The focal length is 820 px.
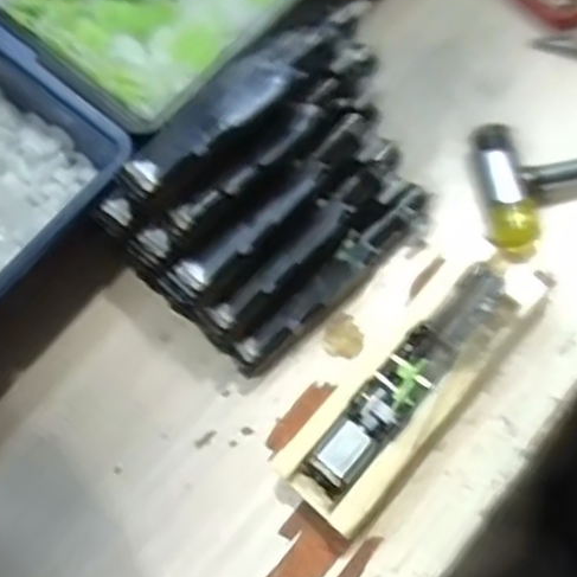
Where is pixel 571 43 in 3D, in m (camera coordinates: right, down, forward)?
(0.156, -0.135, 0.428)

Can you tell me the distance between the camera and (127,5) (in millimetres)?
440

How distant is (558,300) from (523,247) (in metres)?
0.031

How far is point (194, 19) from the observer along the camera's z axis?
1.418 feet

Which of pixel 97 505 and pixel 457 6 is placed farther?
pixel 457 6

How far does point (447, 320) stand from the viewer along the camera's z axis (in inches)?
14.90

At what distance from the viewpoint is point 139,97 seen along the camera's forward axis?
42.5 centimetres

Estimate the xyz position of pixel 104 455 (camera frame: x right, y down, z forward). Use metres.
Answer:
(-0.080, 0.073, 0.406)

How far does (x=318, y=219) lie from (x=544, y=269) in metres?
0.116

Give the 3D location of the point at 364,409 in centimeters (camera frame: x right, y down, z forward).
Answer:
(3.4, 5.2, 36.8)

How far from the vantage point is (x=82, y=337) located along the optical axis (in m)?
0.425

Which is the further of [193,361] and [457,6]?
[457,6]

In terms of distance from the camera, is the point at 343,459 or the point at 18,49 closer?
the point at 343,459

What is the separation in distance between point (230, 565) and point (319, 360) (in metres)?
0.094

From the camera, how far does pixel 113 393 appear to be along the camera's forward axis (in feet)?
1.357

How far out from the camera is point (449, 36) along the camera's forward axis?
454mm

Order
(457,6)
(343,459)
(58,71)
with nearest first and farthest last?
1. (343,459)
2. (58,71)
3. (457,6)

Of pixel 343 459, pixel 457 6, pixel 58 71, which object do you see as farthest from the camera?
pixel 457 6

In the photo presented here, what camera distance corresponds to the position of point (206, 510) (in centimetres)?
39.1

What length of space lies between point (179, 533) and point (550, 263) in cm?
21.0

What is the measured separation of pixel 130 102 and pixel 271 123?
0.102 metres

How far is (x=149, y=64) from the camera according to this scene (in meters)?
0.431

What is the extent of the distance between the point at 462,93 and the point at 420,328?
5.71 inches
